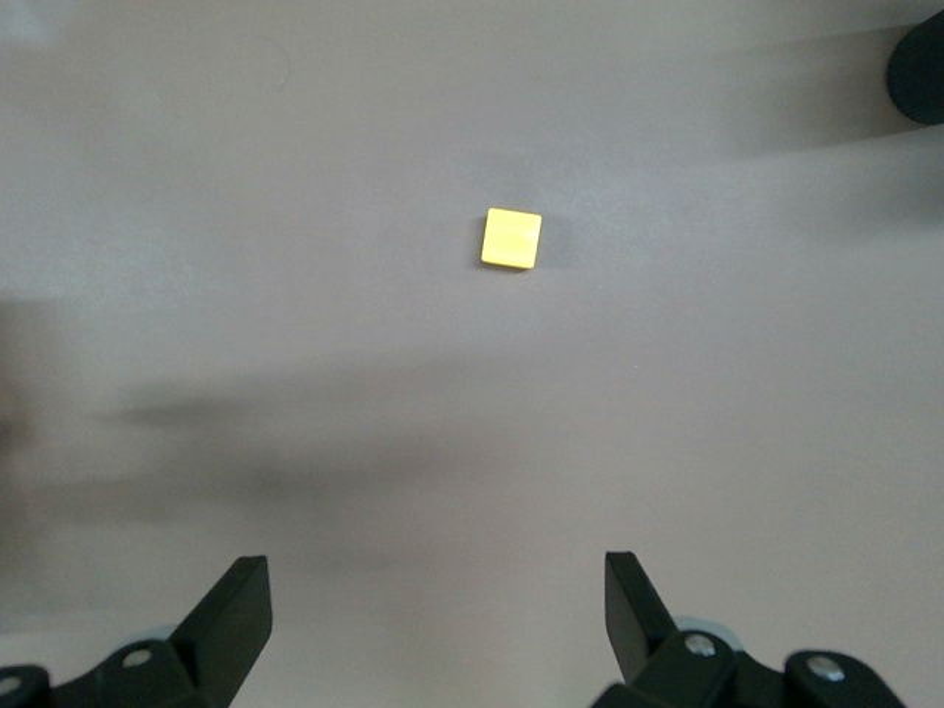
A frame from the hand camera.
Tool frame: the block at (509, 239)'s up/down offset from the tool axis? Answer in a sentence.

For the arm to point straight at the block at (509, 239), its up/down shift in the gripper's own frame is 12.4 centimeters up.

Give the horizontal offset in the image from the fingertips to the block at (509, 239). Answer in a sentence.

The lateral shift required before the jaws line up with the block at (509, 239) is 4.6 centimeters right.

Moving forward 22 centimeters along where it's aimed, does the hand stay short of the block at (509, 239)? Answer yes or no.

yes

